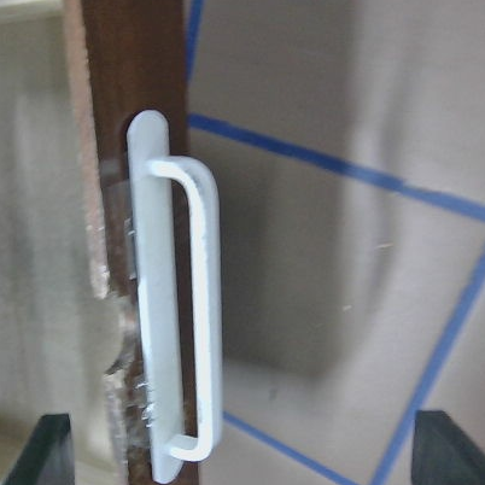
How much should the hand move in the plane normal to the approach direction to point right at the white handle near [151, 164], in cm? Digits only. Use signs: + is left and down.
3.5, -7.1
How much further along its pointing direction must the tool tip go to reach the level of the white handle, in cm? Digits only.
10.7
